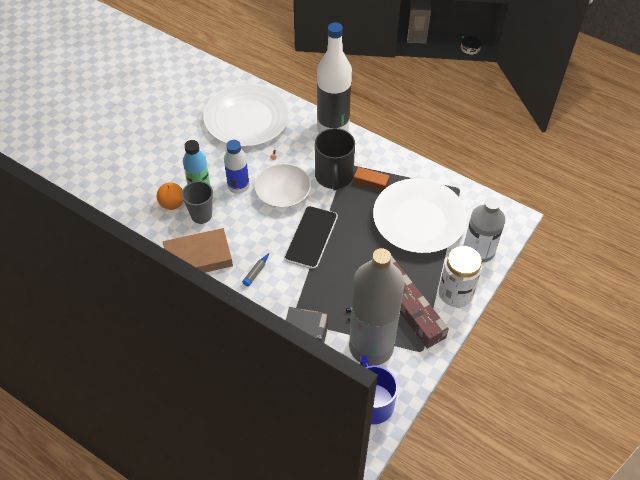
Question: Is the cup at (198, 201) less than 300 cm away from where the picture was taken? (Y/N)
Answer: Y.

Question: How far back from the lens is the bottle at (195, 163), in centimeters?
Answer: 169 cm.

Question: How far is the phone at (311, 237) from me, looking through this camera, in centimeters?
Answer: 172 cm.

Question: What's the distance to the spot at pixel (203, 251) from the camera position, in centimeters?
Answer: 167 cm.

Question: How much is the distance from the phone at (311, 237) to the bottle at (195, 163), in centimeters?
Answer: 29 cm.

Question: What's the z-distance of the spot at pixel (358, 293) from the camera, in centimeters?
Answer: 137 cm.

